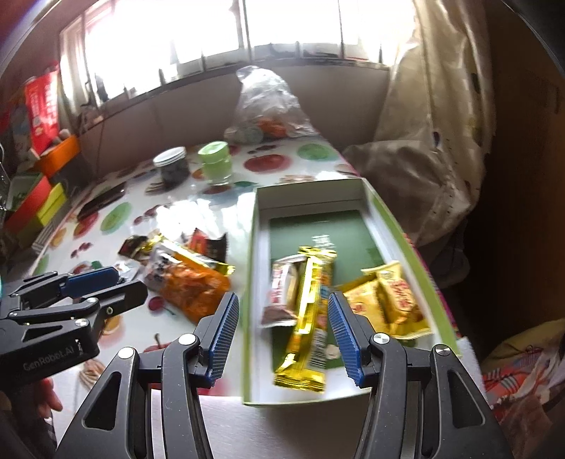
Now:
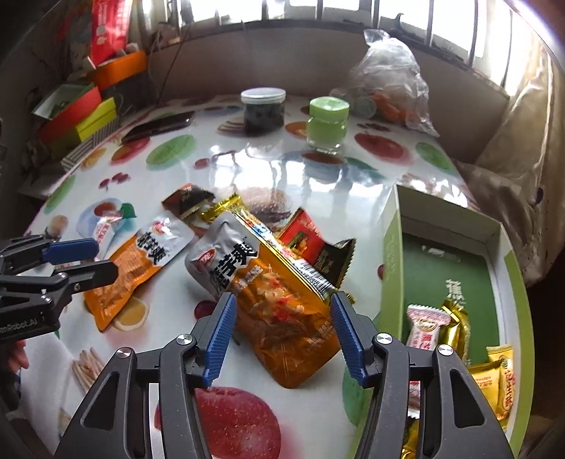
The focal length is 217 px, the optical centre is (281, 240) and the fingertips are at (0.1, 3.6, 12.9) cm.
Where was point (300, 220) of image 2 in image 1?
[196, 234]
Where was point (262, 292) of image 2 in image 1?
[178, 275]
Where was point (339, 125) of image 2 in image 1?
[223, 161]
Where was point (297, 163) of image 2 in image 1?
[200, 199]
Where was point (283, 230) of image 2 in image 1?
[191, 243]
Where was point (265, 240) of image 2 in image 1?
[177, 250]
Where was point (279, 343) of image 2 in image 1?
[193, 300]
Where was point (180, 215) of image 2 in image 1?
[130, 255]
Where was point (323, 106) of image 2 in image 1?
[207, 151]
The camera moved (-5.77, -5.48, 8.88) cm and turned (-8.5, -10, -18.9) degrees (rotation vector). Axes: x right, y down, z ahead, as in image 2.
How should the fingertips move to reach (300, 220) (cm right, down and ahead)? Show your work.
Match in image 1: (196, 234)
Lens distortion: too large to triangulate
Depth by eye ≈ 16.7 cm
Right of the camera = (x - centre x) × depth / focal length = (300 - 281) × 16.7 / 217 = 1.5 cm
Down from the camera = (y - centre y) × depth / focal length = (220 - 240) × 16.7 / 217 = -1.5 cm
Offset = (right, down, depth) - fingertips = (1.5, -1.5, 16.7) - (0.1, 3.6, 12.9) = (1.4, -5.1, 3.8) cm
Would the fingertips close on that exact spot? no
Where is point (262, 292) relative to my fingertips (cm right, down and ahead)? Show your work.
Match in image 1: (178, 275)
Lens distortion: small
Without the rotation = (178, 275) rotated by (8.5, 10, 18.9) degrees = (221, 215)
Parallax in y = 215 - 292 = -77 px
Pixels from centre = 215 - 240 = -25 px
Depth = (focal length × move down - pixels from centre × move ahead) / parallax = (217 × (-5.48) - (-25) × 8.88) / (-77) = (-1189.16 - (-222)) / (-77) = -967.16 / (-77) = 12.6 cm
Right of the camera = (x - centre x) × depth / focal length = (262 - 281) × 12.6 / 217 = -1.1 cm
Down from the camera = (y - centre y) × depth / focal length = (292 - 240) × 12.6 / 217 = 3.0 cm
Offset = (right, down, depth) - fingertips = (-1.1, 3.0, 12.6) - (0.1, 3.6, 12.9) = (-1.2, -0.6, -0.3) cm
Would the fingertips close on that exact spot? yes
